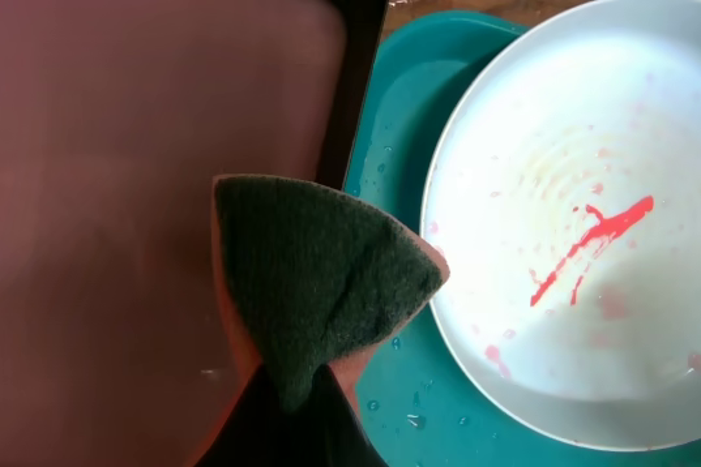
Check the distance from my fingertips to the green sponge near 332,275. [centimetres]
2.8 centimetres.

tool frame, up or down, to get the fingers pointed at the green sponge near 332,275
Up.

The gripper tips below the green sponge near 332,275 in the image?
Yes.

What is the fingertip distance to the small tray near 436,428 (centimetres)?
13.1 centimetres.

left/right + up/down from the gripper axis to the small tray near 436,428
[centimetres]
6.7 centimetres right / 9.2 centimetres down.

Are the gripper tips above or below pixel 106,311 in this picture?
Below.

